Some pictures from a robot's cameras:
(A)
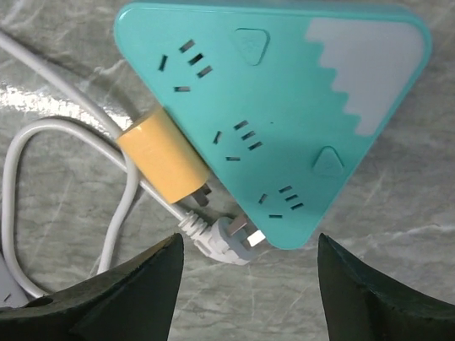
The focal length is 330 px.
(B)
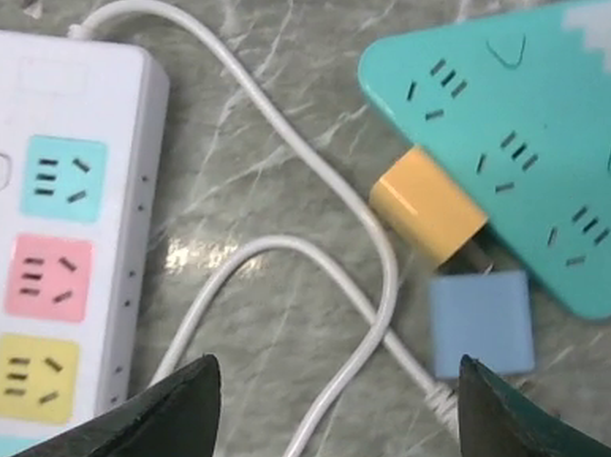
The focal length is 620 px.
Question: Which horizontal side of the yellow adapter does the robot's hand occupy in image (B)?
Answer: Left

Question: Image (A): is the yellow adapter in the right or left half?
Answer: Left

